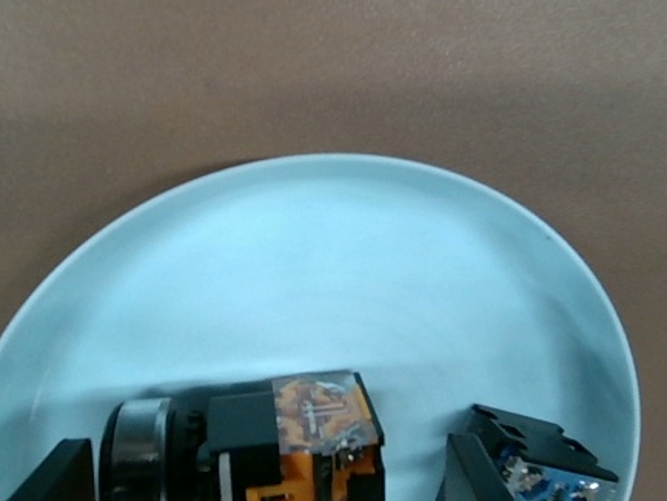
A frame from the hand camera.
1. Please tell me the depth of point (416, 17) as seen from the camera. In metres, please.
0.152 m.
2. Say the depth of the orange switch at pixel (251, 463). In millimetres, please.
I'd say 141 mm.
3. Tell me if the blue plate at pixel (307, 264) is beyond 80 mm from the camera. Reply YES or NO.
YES
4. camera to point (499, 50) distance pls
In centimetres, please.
15.9 cm, roughly.
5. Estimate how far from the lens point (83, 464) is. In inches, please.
The depth is 5.7 in.
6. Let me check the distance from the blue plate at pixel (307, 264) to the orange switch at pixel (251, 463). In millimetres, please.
Best guess: 52 mm.
